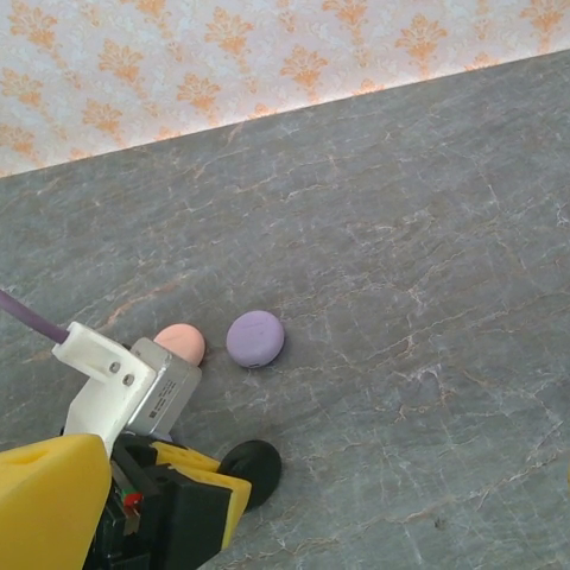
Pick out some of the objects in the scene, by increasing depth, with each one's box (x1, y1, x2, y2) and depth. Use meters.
- purple round macaron: [226, 311, 285, 368], 0.380 m
- pink round macaron: [153, 323, 207, 366], 0.397 m

